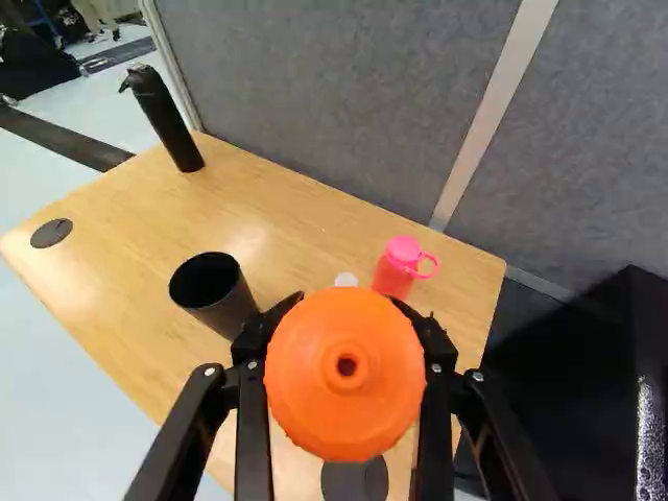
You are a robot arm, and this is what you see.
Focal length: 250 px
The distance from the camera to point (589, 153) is 38.6 cm.
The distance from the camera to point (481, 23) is 34.7 cm.
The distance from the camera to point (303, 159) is 71.8 cm.
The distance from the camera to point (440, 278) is 53.6 cm.
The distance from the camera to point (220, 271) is 38.3 cm.
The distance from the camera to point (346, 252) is 57.1 cm.
